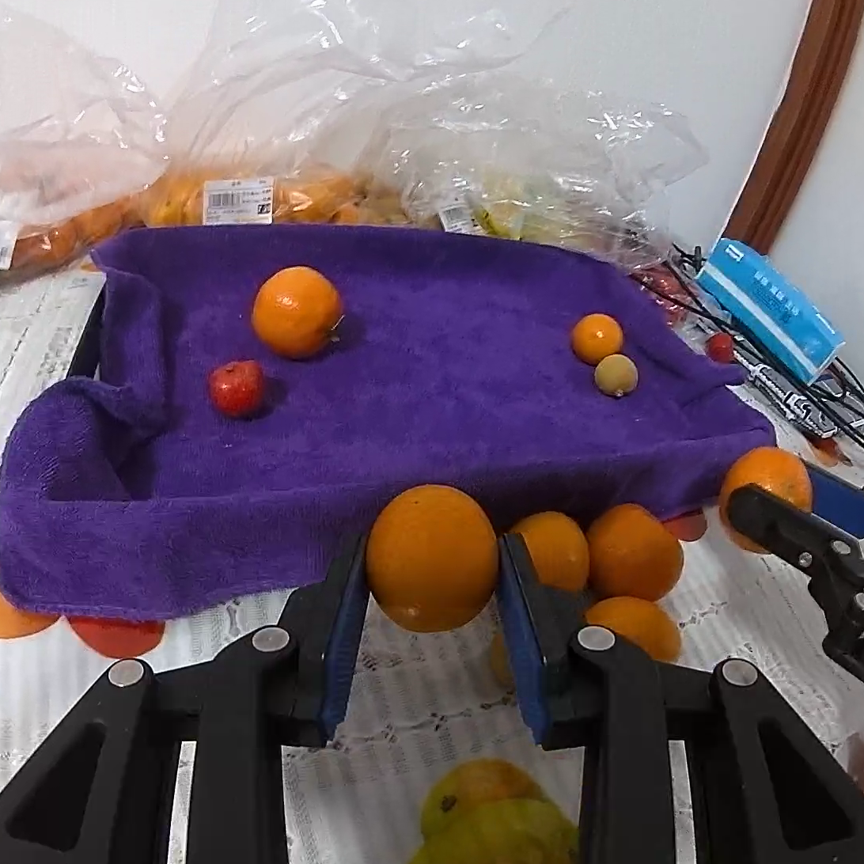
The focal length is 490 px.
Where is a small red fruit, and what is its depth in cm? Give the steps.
Position in the image: (236, 389)
Edge pixels: (237, 361), (237, 418)
Size in pixels = 418 - 361 = 57 px
True size ~ 2.3 cm
Distance from the camera = focal length * true size / size in pixels = 490 * 2.3 / 57 = 19.8 cm
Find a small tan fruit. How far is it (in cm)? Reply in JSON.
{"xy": [618, 373], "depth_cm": 25.6}
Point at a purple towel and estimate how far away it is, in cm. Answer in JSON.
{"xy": [439, 430], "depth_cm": 21.5}
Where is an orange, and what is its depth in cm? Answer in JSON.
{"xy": [432, 545], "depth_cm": 10.4}
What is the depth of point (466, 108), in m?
0.273
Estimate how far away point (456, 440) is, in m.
0.213
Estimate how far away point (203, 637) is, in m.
0.130
